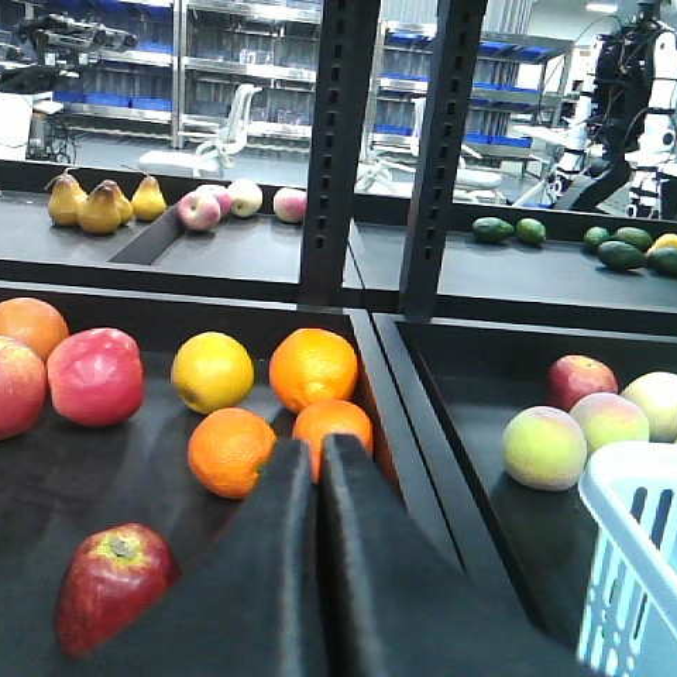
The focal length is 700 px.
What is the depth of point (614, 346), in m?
0.87
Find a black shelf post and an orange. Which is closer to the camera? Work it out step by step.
Black shelf post: at (454, 48), depth ≈ 77.0 cm
Orange: at (229, 447), depth ≈ 55.9 cm
Comparison: 55.9 < 77.0
Answer: orange
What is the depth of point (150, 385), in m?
0.77
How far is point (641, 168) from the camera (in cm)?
243.4
